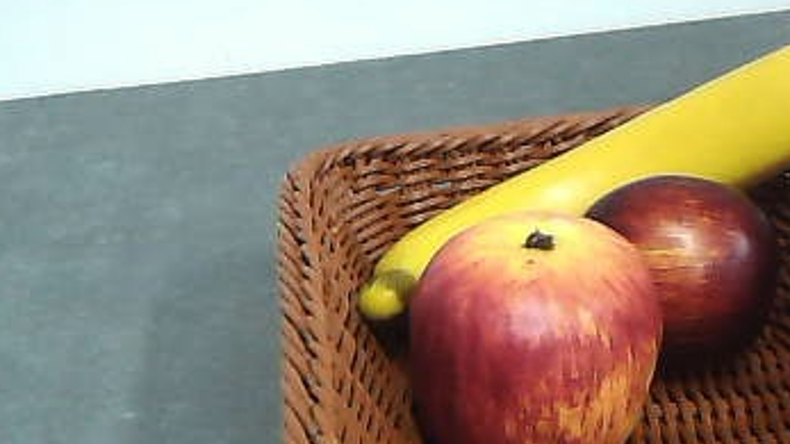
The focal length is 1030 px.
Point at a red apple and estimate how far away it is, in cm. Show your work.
Location: (536, 313)
Opposite edges: (410, 343), (659, 343)
Apparent span = 659 − 410 = 249 px
True span ≈ 6.6 cm
Depth = focal length × true span / apparent span = 1030 × 6.6 / 249 = 27.3 cm
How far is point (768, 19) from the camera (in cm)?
68.6
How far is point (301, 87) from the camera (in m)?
0.68
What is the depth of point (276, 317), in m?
0.42
